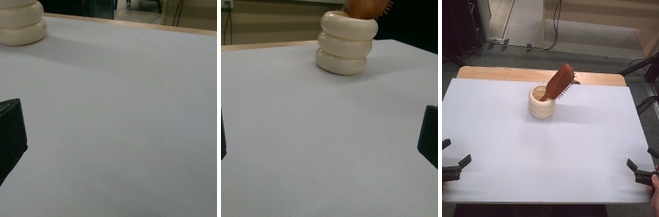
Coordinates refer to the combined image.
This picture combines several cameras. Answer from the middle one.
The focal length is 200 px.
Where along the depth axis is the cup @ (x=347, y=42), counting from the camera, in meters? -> 0.346 m
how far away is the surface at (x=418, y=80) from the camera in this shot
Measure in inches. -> 17.2 in
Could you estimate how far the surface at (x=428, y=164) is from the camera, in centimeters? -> 22.1 cm
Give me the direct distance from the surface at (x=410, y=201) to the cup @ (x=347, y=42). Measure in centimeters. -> 25.8 cm
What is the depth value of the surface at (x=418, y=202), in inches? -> 7.1 in
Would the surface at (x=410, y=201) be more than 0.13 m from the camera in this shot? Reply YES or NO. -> YES
